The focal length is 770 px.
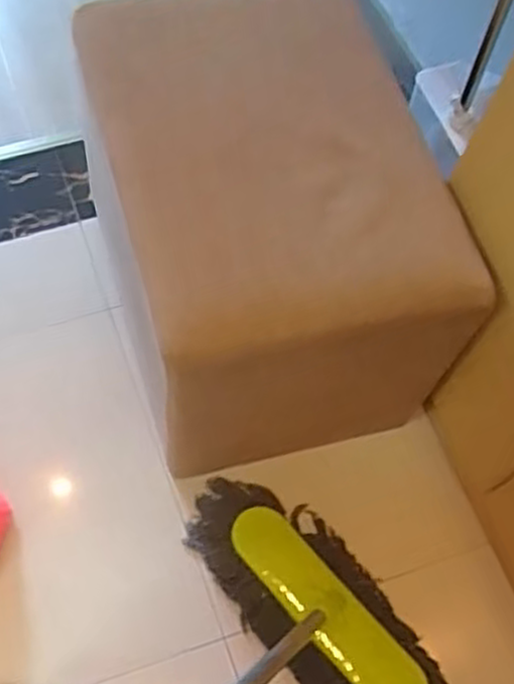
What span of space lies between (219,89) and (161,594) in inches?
30.39

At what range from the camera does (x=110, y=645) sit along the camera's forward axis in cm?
117.5

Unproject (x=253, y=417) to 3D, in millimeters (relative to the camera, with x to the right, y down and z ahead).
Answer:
(-6, 111, 1137)

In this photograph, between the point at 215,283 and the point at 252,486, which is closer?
the point at 215,283

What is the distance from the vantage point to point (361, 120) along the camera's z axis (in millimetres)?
1030

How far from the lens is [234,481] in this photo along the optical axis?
1284mm

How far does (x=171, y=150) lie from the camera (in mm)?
1079

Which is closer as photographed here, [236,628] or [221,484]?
[236,628]

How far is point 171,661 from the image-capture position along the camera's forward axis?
115.1 cm

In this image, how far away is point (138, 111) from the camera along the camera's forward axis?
1129 mm

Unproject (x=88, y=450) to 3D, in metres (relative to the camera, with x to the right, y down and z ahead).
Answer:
(-0.281, 0.181, 1.262)

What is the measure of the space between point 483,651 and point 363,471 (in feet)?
1.080

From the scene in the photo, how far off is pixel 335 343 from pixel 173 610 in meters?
0.515

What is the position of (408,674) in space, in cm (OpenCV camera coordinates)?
(21.0, 46.4, 108.7)

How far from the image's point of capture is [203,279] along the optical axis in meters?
1.006

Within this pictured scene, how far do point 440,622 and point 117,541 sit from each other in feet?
1.732

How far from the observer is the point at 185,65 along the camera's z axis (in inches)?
45.87

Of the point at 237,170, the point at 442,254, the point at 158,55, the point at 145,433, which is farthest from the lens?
the point at 145,433

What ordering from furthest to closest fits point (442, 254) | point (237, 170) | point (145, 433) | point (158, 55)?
point (145, 433) → point (158, 55) → point (237, 170) → point (442, 254)

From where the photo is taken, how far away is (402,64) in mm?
1717

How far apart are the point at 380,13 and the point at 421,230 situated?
91.0 cm

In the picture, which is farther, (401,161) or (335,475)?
(335,475)

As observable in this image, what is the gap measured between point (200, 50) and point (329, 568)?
2.638 feet
